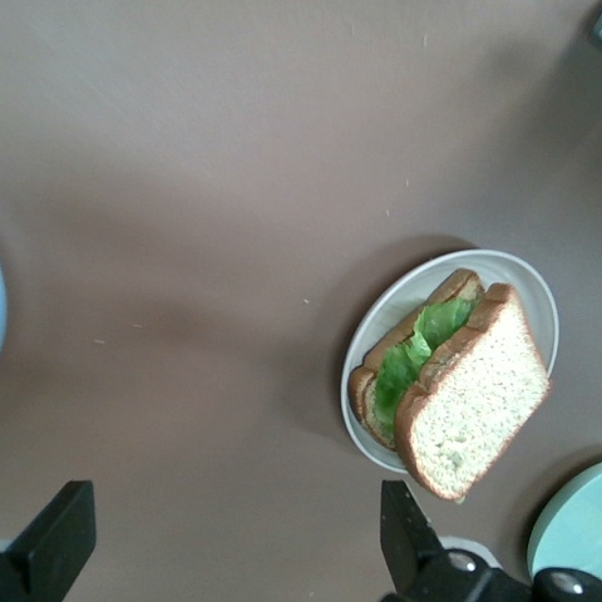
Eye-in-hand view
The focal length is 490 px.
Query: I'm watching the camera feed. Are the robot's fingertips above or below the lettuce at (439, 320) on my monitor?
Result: below
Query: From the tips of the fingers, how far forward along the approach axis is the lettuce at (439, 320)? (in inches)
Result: 8 in
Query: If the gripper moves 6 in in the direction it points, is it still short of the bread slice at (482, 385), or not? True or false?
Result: true
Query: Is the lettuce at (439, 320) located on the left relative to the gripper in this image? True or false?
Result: false
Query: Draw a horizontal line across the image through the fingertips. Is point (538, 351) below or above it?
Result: above
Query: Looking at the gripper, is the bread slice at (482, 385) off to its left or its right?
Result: right
